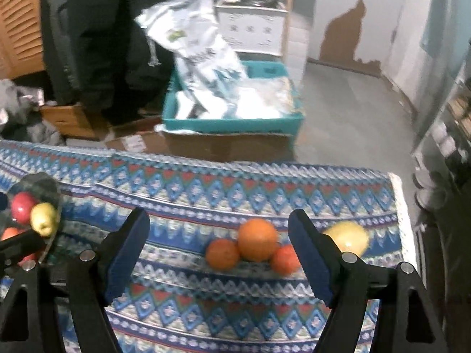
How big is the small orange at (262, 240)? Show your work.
True span ≈ 5.6 cm
Opposite edges: (237, 240), (278, 240)
Span in the image = 278 - 237 = 41 px
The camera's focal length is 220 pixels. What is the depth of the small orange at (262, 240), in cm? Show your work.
Distance = focal length · true span / span in the image = 220 · 5.6 / 41 = 30.0 cm
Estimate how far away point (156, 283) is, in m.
0.286
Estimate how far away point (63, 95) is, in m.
0.627
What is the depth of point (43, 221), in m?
0.288
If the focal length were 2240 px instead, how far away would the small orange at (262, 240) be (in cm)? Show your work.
Distance = focal length · true span / span in the image = 2240 · 5.6 / 41 = 306.0 cm
